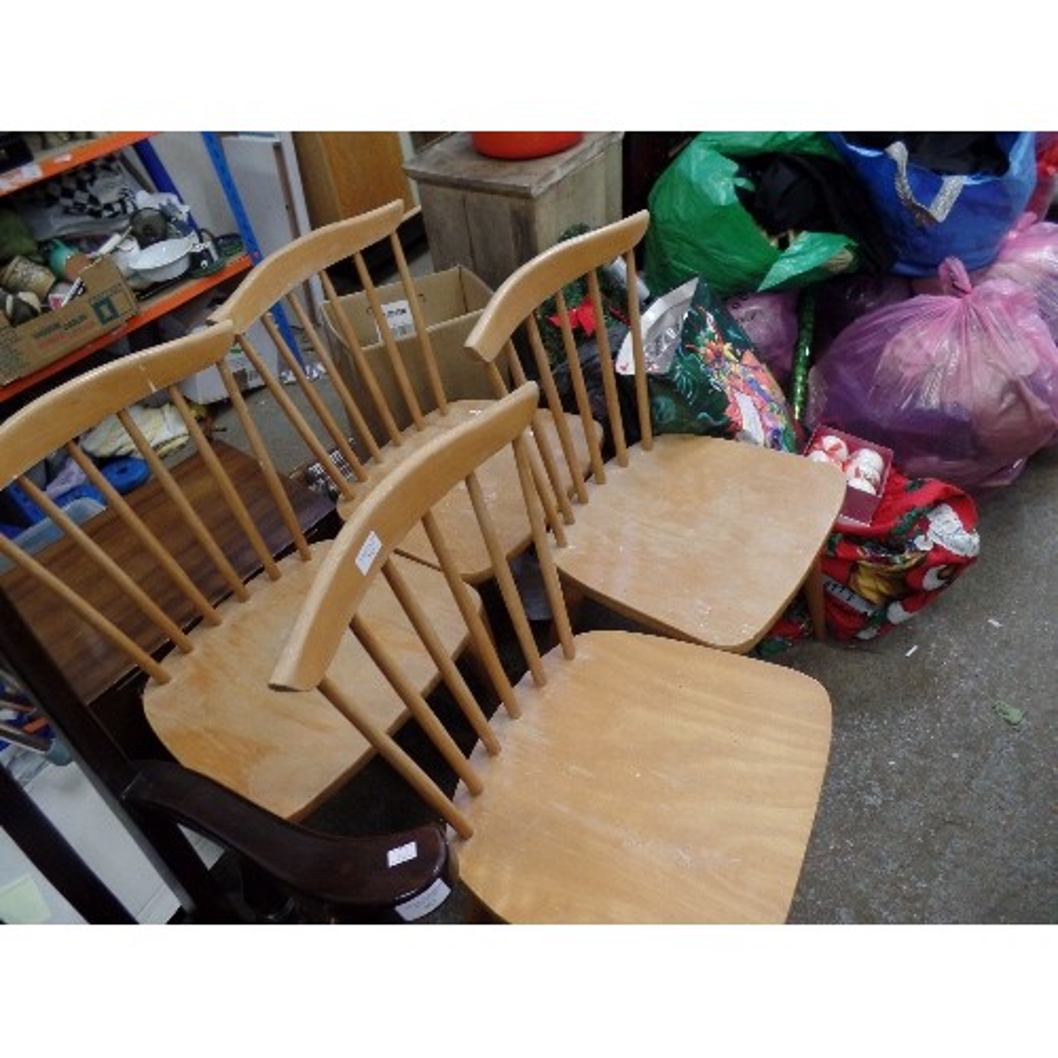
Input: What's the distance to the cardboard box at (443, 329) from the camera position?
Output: About 197.8 cm
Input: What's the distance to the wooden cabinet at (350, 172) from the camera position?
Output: About 272.1 cm
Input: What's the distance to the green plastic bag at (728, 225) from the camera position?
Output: About 207.4 cm
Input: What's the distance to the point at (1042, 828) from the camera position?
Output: About 166.5 cm
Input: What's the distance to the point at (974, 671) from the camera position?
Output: About 185.0 cm
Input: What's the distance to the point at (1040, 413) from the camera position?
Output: About 192.8 cm
